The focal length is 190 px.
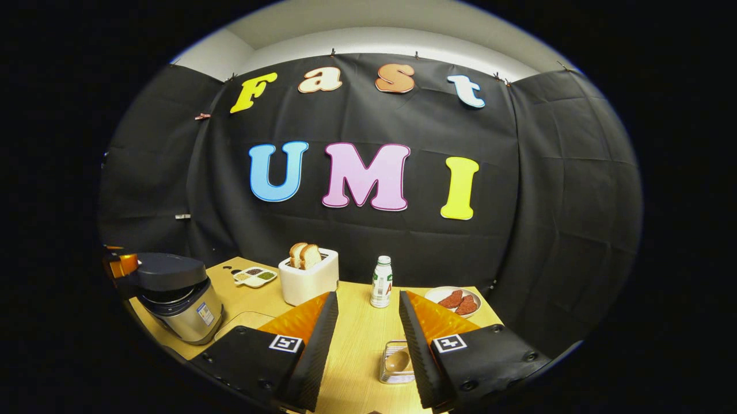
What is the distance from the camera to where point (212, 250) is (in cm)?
79.0

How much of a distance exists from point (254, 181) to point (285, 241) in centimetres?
38.1

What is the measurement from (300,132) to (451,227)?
2.916 ft

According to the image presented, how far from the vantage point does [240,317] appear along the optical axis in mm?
357

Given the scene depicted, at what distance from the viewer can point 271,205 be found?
817 mm

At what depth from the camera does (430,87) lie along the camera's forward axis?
0.738 m

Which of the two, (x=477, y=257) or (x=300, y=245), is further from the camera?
(x=477, y=257)

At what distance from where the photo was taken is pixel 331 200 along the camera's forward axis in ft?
2.654

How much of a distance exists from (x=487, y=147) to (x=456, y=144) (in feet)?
0.639

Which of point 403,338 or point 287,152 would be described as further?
point 287,152

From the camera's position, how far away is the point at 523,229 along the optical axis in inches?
27.62

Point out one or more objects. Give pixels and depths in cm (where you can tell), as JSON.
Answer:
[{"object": "rice cooker", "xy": [178, 296]}, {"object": "toaster", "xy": [308, 277], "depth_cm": 47.7}, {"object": "bottle", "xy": [380, 282], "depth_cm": 53.8}, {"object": "egg slicer", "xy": [398, 361]}]

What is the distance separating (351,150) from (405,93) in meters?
0.462

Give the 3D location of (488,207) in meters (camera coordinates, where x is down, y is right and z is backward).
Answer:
(-0.022, 0.597, -0.773)

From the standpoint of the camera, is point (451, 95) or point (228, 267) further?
point (451, 95)

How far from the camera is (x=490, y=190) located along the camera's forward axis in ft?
2.515

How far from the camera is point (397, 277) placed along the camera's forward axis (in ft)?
2.695

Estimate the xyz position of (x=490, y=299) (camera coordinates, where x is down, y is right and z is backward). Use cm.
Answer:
(59.0, 71.9, -77.9)
